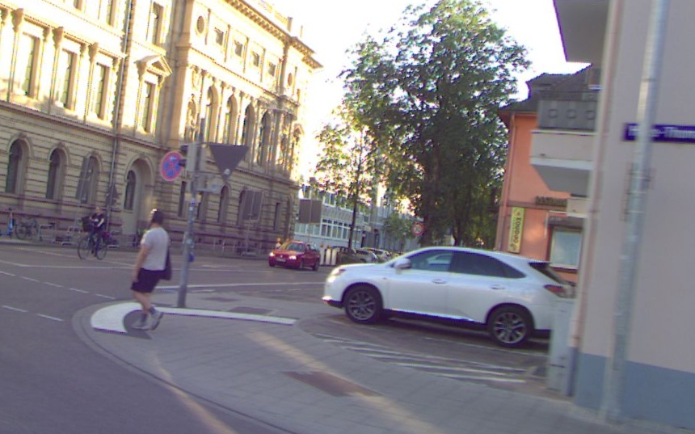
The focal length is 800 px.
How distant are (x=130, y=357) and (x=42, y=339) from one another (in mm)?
1352

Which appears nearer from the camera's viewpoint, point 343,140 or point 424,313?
point 424,313

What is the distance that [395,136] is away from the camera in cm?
4192

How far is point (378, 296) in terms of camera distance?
52.3ft

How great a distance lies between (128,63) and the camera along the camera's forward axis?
4334cm

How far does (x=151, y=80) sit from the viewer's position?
45.7 metres

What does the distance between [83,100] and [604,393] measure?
118 ft

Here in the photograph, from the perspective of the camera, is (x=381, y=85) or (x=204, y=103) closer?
(x=381, y=85)

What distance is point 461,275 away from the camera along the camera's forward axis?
15537mm

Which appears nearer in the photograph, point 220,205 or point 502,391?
point 502,391

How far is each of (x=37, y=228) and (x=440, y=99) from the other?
19.6 metres

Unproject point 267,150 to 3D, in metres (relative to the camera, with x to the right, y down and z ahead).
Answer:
(-6.34, -4.94, 62.00)

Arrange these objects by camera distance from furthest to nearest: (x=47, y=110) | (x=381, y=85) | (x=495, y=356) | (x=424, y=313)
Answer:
(x=381, y=85), (x=47, y=110), (x=424, y=313), (x=495, y=356)

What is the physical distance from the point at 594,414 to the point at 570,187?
802 cm

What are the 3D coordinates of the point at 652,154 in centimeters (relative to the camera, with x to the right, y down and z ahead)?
(317, -63, 924)

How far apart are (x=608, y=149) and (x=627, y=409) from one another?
2.73 m

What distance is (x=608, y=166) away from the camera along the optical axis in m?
9.52

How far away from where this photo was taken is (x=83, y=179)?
34.4m

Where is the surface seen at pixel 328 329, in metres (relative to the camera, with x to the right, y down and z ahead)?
(-0.37, 1.93, 14.38)

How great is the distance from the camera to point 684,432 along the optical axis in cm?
894

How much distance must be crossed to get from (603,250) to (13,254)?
65.9ft

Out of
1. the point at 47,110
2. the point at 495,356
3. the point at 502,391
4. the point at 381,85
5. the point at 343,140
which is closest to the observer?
the point at 502,391

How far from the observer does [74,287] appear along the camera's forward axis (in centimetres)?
1711
